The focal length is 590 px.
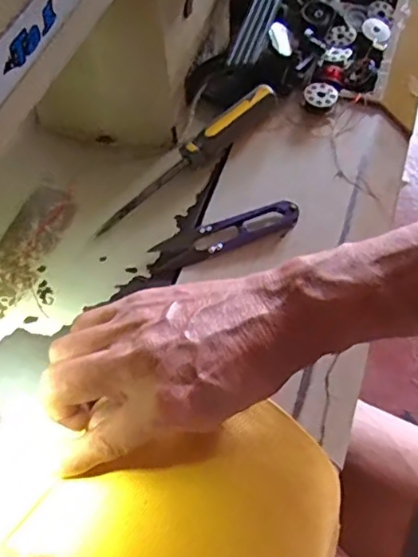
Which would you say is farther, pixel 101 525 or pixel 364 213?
pixel 364 213

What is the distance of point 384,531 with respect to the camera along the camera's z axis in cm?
47.8

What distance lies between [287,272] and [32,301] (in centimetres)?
16.7

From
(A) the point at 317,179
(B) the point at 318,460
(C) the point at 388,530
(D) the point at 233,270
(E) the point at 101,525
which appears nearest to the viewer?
(E) the point at 101,525

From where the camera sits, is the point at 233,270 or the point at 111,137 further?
the point at 111,137

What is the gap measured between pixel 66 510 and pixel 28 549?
2.5 cm

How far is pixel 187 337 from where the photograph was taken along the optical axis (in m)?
0.282

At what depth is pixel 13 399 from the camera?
0.336 metres

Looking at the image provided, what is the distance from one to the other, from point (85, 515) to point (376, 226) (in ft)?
0.867

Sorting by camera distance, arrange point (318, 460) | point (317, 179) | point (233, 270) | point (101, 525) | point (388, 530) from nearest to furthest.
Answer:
point (101, 525) < point (318, 460) < point (233, 270) < point (317, 179) < point (388, 530)

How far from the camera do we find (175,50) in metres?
0.382

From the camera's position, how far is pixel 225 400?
0.910 feet

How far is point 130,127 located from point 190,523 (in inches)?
10.46

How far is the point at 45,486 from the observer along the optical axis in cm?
31.0

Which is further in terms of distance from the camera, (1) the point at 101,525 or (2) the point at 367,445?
(2) the point at 367,445

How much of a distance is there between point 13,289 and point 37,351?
49 millimetres

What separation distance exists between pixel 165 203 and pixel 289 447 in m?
0.182

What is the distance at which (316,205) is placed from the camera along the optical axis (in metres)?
0.405

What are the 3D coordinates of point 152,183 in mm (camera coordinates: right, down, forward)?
(-39, -66, 410)

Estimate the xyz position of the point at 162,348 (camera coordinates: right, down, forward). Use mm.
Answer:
(-22, 33, 277)

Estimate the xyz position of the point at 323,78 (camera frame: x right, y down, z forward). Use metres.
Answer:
(0.090, -0.157, 0.465)

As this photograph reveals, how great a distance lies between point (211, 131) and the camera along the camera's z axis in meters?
0.421

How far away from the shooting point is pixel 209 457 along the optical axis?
1.036ft
